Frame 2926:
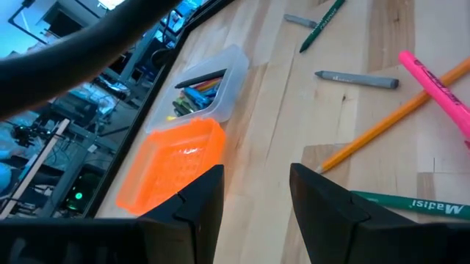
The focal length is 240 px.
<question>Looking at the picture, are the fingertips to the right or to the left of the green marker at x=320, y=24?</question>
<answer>left</answer>
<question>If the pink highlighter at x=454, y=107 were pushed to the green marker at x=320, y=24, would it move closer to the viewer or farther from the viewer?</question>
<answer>farther</answer>
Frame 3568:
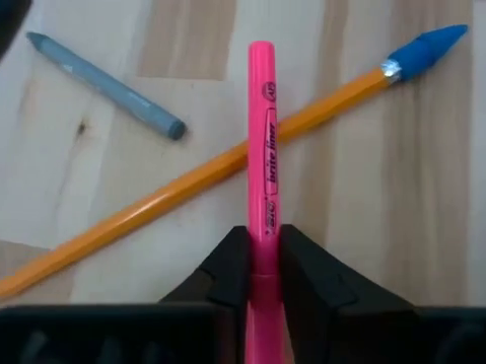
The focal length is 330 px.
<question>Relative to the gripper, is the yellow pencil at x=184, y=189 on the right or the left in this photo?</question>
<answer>left</answer>
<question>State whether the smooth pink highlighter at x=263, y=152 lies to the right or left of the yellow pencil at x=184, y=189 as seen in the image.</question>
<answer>right</answer>
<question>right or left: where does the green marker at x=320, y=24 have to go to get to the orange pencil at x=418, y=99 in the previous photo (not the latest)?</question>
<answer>right</answer>
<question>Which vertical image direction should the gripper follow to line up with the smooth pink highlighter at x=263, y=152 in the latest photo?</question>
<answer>up</answer>
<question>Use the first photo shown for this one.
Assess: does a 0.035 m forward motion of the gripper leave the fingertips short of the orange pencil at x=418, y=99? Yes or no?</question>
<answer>yes</answer>
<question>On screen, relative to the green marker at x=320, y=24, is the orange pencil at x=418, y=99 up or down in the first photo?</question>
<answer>down</answer>
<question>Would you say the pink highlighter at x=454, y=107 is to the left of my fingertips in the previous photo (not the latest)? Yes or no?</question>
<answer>no</answer>
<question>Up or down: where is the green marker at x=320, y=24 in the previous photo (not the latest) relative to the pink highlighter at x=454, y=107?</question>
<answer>up</answer>
